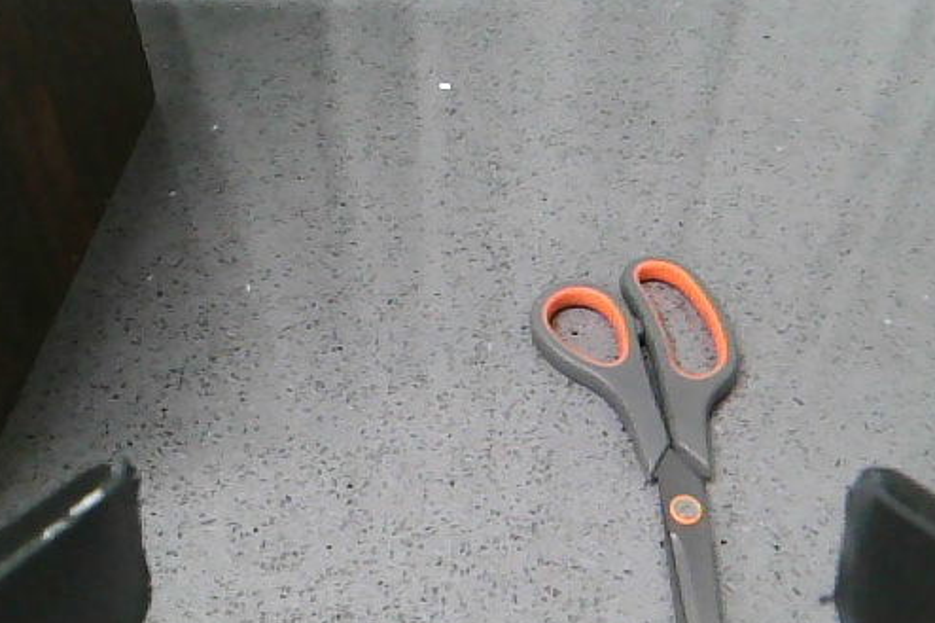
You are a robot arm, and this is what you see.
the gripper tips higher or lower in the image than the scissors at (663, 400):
lower
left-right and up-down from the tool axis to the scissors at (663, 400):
0.060m right, then 0.092m down
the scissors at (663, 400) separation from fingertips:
0.233m
